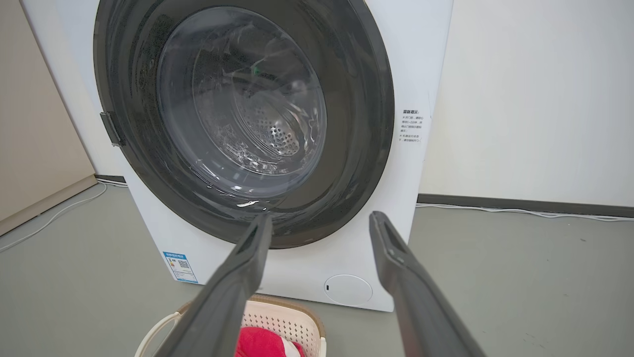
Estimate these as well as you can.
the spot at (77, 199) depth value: 117.3 cm.
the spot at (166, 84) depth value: 40.7 cm.
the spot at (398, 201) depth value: 41.2 cm.
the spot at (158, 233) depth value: 58.7 cm.
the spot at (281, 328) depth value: 47.3 cm.
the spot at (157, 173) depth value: 46.3 cm.
